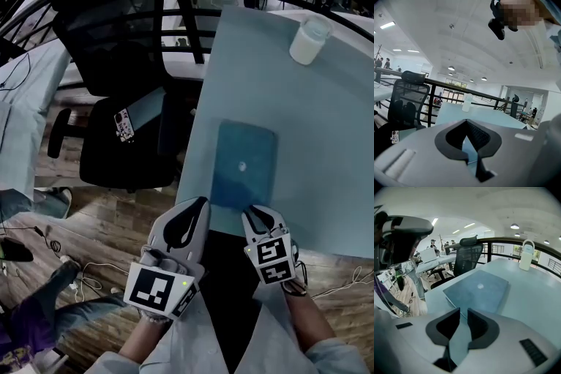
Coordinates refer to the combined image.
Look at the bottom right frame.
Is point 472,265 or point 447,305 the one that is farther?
point 472,265

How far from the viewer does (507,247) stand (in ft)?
14.929

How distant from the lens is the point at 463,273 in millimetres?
858

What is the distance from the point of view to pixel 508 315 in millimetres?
108

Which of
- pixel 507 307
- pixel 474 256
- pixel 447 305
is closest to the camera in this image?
pixel 507 307

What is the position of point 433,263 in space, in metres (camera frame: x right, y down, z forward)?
(-0.532, -0.268, 0.750)

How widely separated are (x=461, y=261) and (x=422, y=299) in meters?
1.321

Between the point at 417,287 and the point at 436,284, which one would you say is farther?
the point at 417,287

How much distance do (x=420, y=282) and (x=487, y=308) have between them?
142.3 centimetres

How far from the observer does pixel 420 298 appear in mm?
1068

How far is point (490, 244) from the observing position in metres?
0.676

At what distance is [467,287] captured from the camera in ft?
0.672

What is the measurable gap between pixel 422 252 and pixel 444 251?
1.516m

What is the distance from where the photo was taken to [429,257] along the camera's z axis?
901 millimetres

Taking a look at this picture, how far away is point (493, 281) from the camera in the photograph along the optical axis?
8.51 inches

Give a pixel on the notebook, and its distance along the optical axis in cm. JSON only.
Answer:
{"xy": [479, 289], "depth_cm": 19.1}

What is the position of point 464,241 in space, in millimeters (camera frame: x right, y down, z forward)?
(-37, -624, 774)

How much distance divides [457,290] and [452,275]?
176.6 cm
